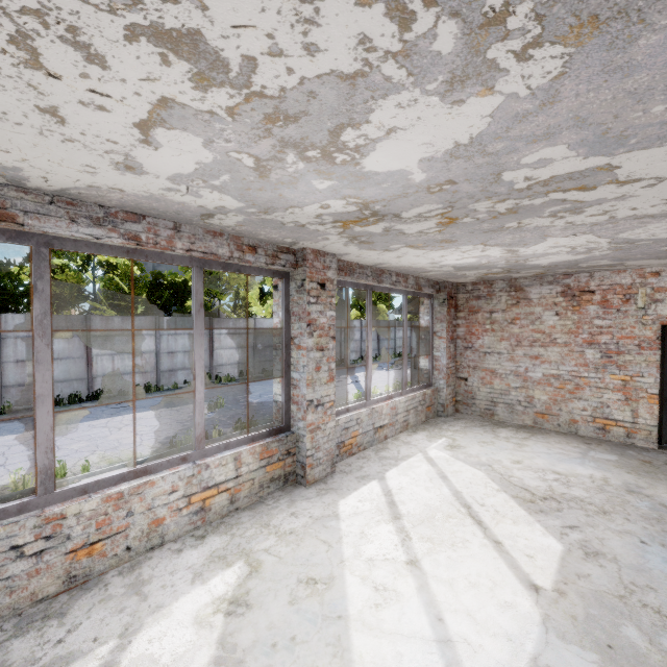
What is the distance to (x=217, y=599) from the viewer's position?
104 inches

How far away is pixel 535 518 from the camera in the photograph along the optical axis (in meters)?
3.77

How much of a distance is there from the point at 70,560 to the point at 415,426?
588cm

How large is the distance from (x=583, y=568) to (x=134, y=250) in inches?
198

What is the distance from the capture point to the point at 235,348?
801 inches

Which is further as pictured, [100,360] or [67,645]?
[100,360]

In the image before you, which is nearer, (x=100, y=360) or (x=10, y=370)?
(x=10, y=370)

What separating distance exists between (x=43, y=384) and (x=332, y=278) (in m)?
3.35

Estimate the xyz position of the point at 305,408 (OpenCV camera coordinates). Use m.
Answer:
(-0.37, 0.99, 4.43)

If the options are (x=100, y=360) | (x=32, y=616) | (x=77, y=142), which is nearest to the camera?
(x=77, y=142)

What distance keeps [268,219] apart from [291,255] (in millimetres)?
1217

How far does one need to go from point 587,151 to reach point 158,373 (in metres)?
18.7

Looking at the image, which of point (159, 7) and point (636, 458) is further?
point (636, 458)

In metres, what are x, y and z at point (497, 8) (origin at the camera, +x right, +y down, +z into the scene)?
(0.53, -1.04, 1.07)

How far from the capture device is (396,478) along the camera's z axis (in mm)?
4727

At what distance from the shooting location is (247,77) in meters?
1.37

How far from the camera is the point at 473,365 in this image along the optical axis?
7.96 meters

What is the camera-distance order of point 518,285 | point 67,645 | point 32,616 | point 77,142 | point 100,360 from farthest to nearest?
1. point 100,360
2. point 518,285
3. point 32,616
4. point 67,645
5. point 77,142

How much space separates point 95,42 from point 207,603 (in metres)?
3.47

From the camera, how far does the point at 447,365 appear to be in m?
7.87

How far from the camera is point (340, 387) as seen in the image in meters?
17.9

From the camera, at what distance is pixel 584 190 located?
8.23 ft

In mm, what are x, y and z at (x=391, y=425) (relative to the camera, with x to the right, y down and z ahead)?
(1114, 1777, 6426)
